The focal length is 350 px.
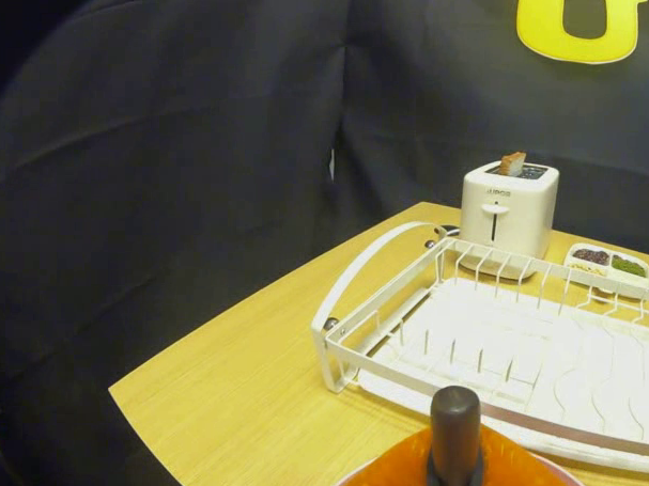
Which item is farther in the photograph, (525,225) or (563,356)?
(525,225)

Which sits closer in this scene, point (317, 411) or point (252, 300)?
point (317, 411)

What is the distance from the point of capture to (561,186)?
0.634 m

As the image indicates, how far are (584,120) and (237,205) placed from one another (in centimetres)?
81.8

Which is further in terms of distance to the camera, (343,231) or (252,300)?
(343,231)

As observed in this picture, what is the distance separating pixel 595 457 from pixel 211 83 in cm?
94.5

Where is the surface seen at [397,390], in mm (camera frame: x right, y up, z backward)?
(56, -145, -272)

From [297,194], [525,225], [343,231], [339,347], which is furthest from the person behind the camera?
[343,231]

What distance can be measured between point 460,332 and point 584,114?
620 mm

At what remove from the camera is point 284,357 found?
1.189 ft

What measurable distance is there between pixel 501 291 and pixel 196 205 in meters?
0.676

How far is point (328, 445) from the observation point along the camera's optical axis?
0.241 m

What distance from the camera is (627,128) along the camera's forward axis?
0.495m

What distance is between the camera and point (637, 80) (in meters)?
0.442

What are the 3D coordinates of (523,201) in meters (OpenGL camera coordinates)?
(0.249, 0.069, -0.398)

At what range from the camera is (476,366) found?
29.5 centimetres

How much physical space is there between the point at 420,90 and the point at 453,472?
914mm

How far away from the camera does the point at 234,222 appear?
2.817 feet

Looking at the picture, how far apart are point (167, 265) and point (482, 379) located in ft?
2.351

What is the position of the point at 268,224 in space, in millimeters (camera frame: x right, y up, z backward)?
(-150, 57, -926)

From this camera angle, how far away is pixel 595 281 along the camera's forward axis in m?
0.308

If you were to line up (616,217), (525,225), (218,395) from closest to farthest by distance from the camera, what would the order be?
(218,395) → (525,225) → (616,217)

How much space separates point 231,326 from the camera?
43.8 cm
